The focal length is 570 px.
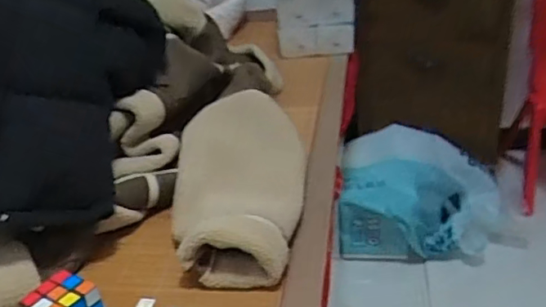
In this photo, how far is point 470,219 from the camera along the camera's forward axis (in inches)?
59.98

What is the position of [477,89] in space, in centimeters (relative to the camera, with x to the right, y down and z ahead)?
(57.5, -18.0, 159.4)

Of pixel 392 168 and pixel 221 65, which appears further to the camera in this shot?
pixel 392 168

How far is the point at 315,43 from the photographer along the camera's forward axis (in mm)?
1407

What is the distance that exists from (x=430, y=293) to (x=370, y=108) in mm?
509

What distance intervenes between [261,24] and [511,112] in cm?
74.6

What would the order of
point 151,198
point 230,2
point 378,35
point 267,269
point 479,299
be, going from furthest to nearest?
point 230,2, point 378,35, point 479,299, point 151,198, point 267,269

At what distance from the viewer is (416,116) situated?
1591mm

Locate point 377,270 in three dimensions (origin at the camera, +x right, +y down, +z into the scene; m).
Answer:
(0.268, 0.301, 1.459)

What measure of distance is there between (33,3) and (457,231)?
1.146 metres

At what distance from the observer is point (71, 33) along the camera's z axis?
2.921ft

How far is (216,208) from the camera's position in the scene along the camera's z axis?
74.1 centimetres

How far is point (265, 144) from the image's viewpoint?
91.9cm

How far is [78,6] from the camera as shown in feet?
2.869

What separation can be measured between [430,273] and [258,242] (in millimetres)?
839

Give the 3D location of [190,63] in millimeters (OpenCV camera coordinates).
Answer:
(-158, -172, 1082)

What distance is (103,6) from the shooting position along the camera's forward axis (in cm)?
91.8

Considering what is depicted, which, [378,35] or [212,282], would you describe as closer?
[212,282]

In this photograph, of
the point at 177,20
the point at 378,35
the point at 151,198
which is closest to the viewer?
the point at 151,198

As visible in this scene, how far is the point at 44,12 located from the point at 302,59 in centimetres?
70.0

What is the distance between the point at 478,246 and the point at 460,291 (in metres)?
0.128

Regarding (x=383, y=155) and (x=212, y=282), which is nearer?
(x=212, y=282)

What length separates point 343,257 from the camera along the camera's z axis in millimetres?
1436
